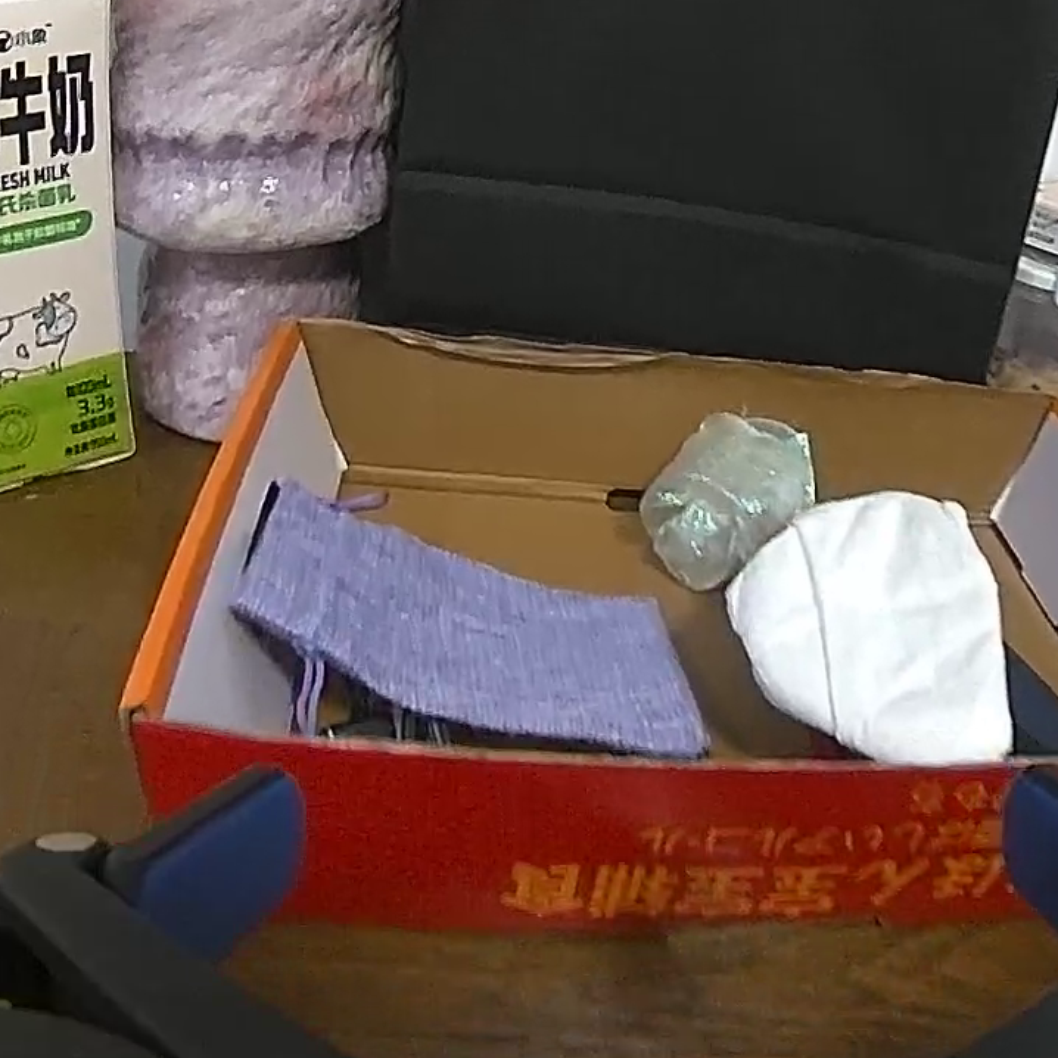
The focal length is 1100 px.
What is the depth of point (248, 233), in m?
0.39
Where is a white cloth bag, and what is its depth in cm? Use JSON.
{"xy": [883, 626], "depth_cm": 31.3}
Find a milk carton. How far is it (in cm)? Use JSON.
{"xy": [22, 196], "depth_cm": 34.5}
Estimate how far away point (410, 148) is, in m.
0.40
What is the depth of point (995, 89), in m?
0.39
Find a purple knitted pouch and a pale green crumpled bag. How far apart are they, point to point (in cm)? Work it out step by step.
Purple knitted pouch: pixel (469, 650), depth ≈ 33.0 cm
Pale green crumpled bag: pixel (727, 478), depth ≈ 38.6 cm
Offset in the image plane ≈ 9.8 cm
Depth offset = 38.6 - 33.0 = 5.6 cm
Distance = √(offset in the image plane² + depth offset²) = √(9.8² + 5.6²) = 11.3 cm
